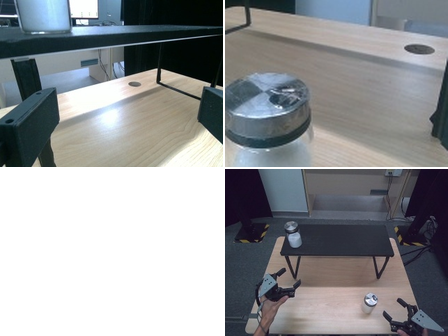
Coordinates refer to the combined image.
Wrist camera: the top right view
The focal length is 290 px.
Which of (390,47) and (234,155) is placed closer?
(234,155)

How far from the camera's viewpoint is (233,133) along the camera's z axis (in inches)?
7.38

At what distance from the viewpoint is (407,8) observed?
186.6 cm

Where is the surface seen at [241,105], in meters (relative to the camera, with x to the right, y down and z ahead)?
(-0.064, 0.015, 0.189)

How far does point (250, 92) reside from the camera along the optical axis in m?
0.204

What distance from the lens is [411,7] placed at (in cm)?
184.7

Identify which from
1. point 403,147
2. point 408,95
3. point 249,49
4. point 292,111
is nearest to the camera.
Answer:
point 292,111

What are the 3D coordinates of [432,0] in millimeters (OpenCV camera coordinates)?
(551, -486, 1764)

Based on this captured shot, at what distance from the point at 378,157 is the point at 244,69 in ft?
1.035

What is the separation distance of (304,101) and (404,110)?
0.274m

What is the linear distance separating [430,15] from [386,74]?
4.584 ft

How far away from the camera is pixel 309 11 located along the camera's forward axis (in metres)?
2.224

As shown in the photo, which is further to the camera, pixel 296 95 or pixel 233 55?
pixel 233 55

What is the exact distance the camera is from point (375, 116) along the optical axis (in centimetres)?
42.7

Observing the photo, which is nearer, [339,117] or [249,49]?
[339,117]

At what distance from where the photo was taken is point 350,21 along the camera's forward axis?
81.98 inches

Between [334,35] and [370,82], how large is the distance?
266mm

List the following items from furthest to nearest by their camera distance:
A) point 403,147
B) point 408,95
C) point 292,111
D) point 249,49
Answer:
point 249,49
point 408,95
point 403,147
point 292,111

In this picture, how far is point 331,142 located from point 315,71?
20.7cm

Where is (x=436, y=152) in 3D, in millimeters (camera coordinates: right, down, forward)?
(115, 81, 365)

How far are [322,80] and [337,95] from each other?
5.7 centimetres

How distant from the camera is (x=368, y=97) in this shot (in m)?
0.471

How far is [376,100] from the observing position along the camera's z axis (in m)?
0.467
